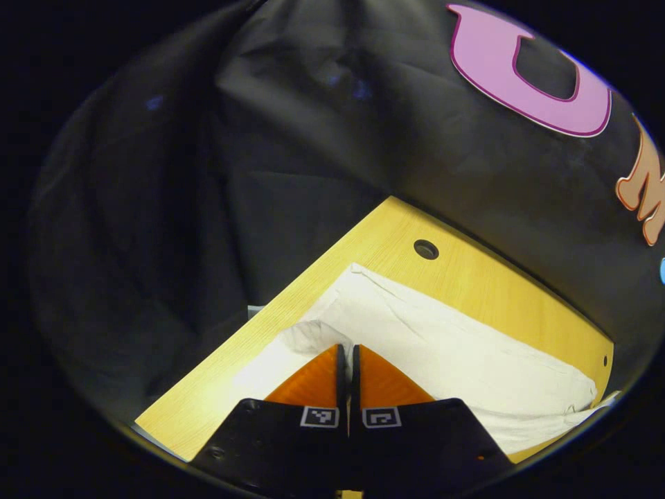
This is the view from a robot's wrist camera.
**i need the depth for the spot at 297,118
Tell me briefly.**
39.4 cm.

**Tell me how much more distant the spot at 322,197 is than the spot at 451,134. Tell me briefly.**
It's 24.1 cm farther away.

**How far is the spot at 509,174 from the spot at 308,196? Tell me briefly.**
It's about 46.1 cm.

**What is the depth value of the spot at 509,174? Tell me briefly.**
28.5 cm, roughly.

